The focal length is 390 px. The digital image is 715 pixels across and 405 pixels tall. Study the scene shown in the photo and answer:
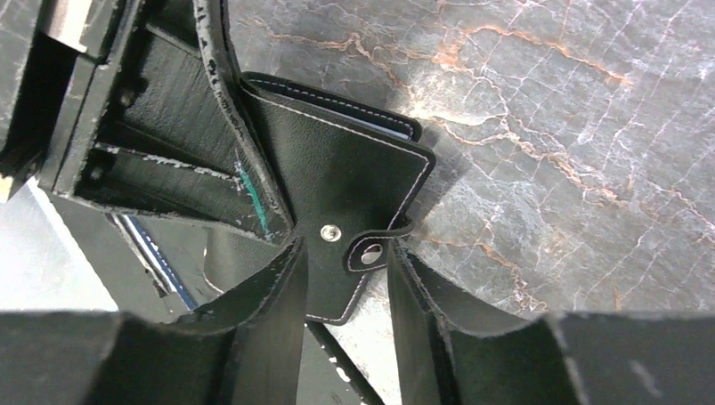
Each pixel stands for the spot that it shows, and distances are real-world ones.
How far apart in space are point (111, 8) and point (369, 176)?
0.096 m

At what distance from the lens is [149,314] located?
0.247m

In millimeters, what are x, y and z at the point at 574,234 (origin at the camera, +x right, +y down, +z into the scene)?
(89, 13, 158)

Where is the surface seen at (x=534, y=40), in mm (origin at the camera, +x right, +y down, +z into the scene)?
(72, -66, 156)

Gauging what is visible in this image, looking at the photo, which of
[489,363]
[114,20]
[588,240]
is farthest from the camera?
[588,240]

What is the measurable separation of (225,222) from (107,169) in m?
0.046

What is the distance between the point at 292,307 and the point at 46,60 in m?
0.089

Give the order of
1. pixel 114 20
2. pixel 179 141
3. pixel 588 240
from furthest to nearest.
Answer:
1. pixel 588 240
2. pixel 179 141
3. pixel 114 20

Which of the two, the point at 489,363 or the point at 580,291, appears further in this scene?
the point at 580,291

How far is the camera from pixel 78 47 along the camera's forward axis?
95mm

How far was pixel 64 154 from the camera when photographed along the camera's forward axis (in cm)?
11.3

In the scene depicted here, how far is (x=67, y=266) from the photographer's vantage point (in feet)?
0.901

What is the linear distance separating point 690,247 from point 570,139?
0.058 metres

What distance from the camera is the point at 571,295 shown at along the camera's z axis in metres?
0.160

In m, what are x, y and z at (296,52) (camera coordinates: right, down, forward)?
(-0.031, -0.076, 0.196)

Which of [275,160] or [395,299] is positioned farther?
[275,160]

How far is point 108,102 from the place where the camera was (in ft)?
0.355

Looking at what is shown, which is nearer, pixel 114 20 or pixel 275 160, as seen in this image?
pixel 114 20

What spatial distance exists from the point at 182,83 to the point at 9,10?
0.043 m

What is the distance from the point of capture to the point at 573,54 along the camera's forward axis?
5.97 inches

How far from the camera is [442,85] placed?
0.561 ft

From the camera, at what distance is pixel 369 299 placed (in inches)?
7.61

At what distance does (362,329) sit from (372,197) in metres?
0.077
